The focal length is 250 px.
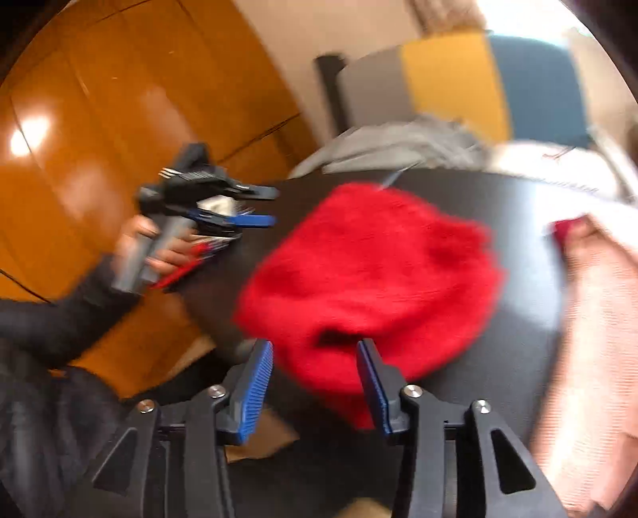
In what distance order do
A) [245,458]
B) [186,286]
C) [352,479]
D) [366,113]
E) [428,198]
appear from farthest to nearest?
[366,113] → [186,286] → [428,198] → [245,458] → [352,479]

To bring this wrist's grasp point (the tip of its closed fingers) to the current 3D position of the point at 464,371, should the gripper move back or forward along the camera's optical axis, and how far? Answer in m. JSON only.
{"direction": "forward", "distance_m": 0.056}

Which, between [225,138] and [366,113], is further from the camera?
[225,138]

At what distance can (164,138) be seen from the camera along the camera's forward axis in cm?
91.0

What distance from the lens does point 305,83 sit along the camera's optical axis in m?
1.224

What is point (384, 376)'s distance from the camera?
0.088 meters

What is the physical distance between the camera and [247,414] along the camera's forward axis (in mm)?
76

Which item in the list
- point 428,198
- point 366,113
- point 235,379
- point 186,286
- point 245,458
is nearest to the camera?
point 235,379

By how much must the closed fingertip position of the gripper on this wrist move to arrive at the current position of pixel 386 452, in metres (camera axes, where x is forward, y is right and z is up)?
(0.041, 0.064, -0.119)

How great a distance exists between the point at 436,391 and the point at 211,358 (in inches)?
13.32

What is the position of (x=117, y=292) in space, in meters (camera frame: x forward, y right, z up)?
(0.234, -0.248, -0.019)

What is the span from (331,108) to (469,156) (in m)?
0.827

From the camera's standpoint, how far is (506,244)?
0.245 m

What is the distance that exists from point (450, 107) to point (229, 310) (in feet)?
3.331

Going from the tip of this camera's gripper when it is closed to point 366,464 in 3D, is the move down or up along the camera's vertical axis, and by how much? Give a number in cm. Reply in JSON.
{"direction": "down", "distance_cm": 13.2}

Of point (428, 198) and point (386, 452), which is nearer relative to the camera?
point (386, 452)

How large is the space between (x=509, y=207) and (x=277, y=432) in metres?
0.445

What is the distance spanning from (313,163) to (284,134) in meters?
0.647

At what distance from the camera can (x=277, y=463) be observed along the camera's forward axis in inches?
7.96

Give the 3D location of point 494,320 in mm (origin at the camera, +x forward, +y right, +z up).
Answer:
(200, 187, -44)

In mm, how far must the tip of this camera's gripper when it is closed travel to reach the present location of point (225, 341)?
291

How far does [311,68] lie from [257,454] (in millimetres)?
1738

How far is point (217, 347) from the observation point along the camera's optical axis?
1.227ft

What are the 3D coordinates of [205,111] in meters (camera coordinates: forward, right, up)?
(1.012, -0.593, 0.909)

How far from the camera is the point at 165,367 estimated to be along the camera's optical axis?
1.199 m

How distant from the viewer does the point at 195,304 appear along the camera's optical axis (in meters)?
0.507

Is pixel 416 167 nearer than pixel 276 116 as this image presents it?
Yes
